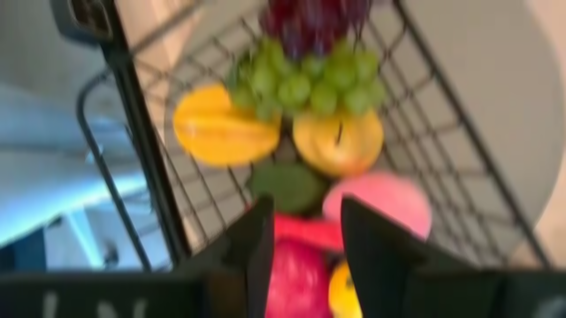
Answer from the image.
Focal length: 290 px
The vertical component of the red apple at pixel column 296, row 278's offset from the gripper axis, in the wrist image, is 10 centimeters down.
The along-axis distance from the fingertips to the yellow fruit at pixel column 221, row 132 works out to 13 centimeters.
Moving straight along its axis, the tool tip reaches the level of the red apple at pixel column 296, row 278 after 7 centimeters.
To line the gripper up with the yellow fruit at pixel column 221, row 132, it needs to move 6 centimeters to the left.
